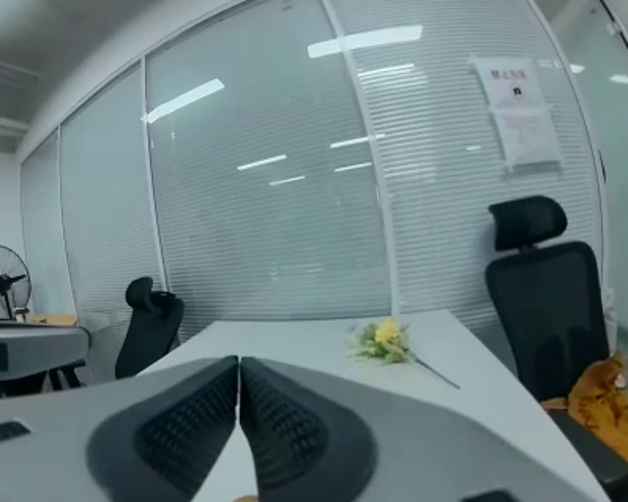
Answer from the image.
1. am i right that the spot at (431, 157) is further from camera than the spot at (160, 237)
Nope
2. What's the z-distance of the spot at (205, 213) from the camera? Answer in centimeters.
101.7 centimeters
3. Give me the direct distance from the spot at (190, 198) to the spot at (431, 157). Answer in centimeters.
106.6 centimeters
